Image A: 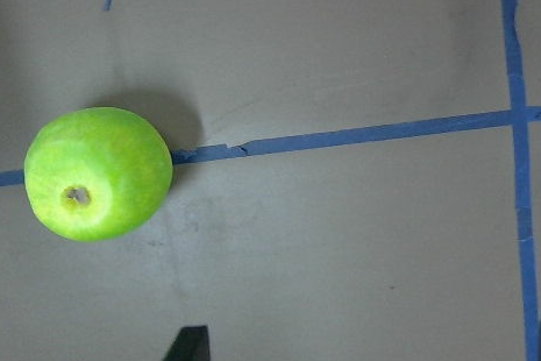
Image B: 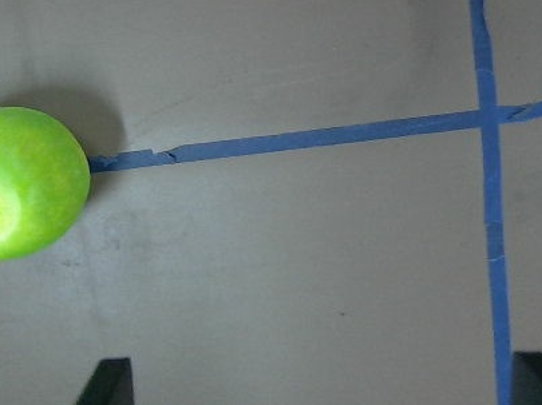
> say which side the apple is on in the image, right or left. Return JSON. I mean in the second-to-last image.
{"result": "left"}
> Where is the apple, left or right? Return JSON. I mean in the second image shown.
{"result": "left"}
